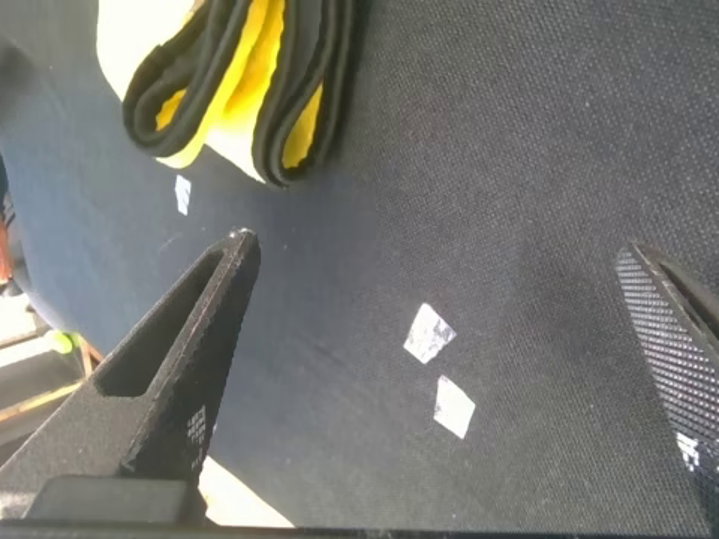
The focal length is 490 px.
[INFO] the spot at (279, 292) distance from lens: 11.5 inches
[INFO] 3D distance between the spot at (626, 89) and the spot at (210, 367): 5.8 inches
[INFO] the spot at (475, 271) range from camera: 7.9 inches
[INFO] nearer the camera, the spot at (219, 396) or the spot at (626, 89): The spot at (219, 396)
